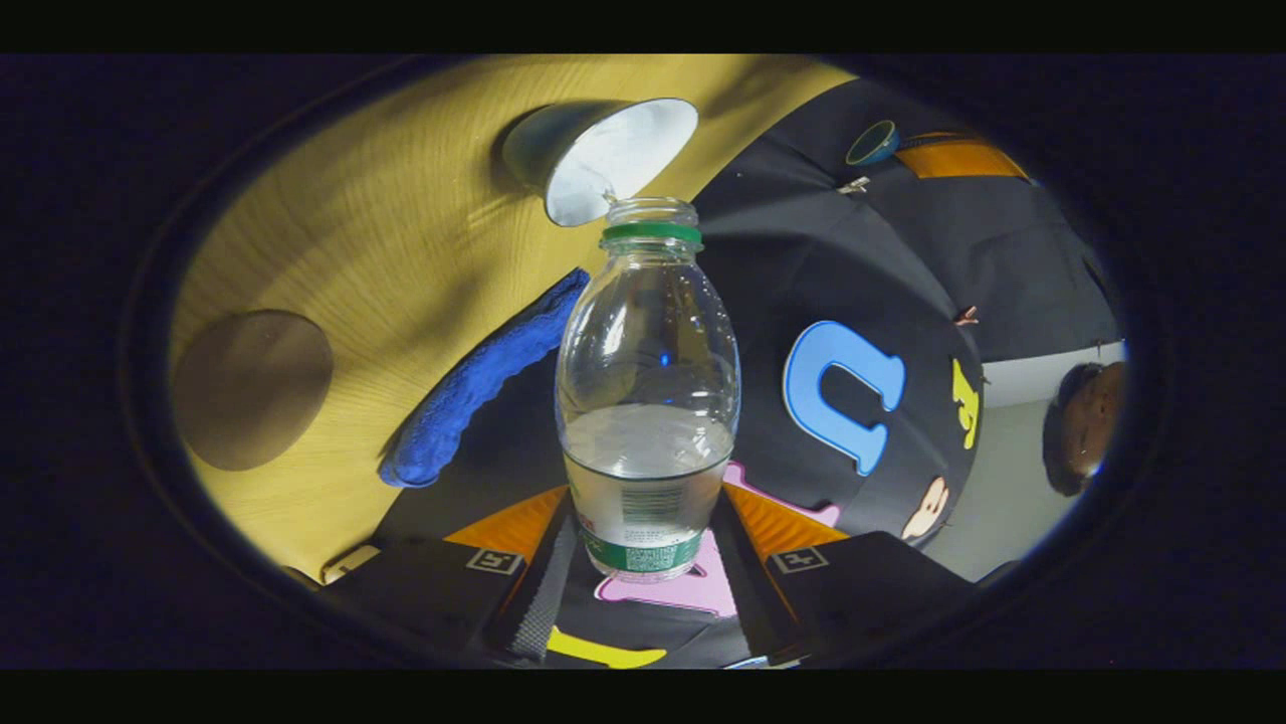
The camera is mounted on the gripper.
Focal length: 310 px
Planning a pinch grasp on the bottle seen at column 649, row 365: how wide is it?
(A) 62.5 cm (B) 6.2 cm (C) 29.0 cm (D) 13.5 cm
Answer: (B) 6.2 cm
